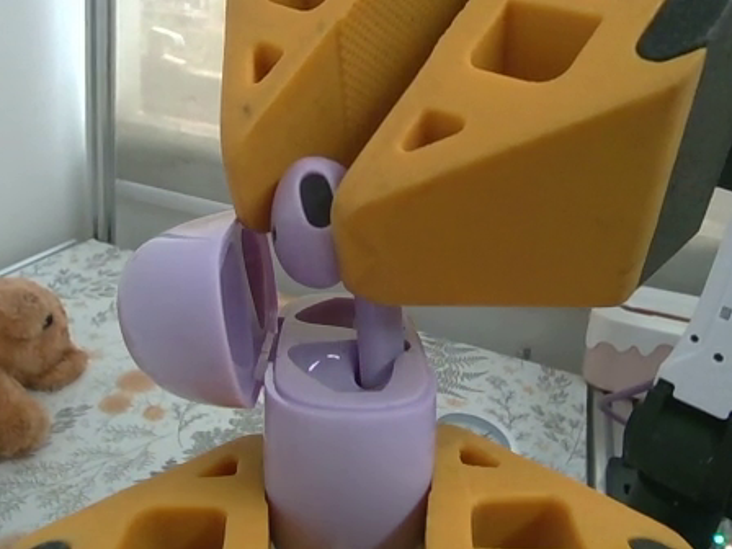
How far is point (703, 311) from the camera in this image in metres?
0.442

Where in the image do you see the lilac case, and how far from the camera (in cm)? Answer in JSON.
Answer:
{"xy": [348, 450], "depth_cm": 6.8}

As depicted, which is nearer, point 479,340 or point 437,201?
point 437,201

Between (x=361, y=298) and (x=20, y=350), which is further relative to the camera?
(x=20, y=350)

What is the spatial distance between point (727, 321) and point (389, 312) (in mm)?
426

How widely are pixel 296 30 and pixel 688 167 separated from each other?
0.160 ft

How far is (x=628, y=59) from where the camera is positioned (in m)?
0.061

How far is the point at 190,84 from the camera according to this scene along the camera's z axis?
0.906 metres

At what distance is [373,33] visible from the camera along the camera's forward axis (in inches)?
3.23

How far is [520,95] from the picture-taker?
0.206 ft

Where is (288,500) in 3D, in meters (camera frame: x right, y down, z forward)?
(-0.009, 0.025, 0.072)

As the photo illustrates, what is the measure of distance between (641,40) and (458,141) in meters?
0.020

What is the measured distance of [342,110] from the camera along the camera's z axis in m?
0.083

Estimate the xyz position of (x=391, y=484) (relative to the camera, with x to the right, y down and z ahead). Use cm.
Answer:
(0.3, 2.2, 7.0)

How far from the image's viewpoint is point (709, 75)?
6.4 cm

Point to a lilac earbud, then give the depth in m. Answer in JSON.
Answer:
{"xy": [311, 216], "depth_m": 0.071}

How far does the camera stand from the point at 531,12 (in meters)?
0.068
